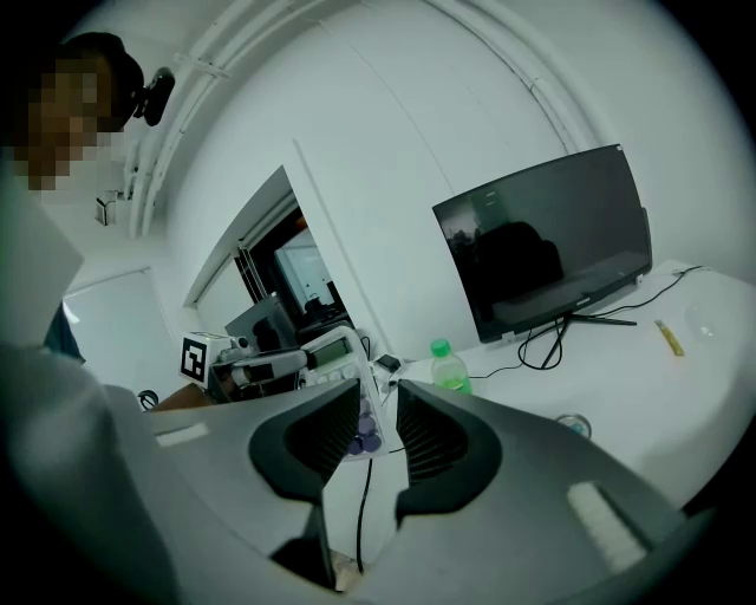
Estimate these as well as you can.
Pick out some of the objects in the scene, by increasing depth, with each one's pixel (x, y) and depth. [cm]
- green plastic bottle: [449, 371], 26.2 cm
- black computer monitor: [266, 325], 65.0 cm

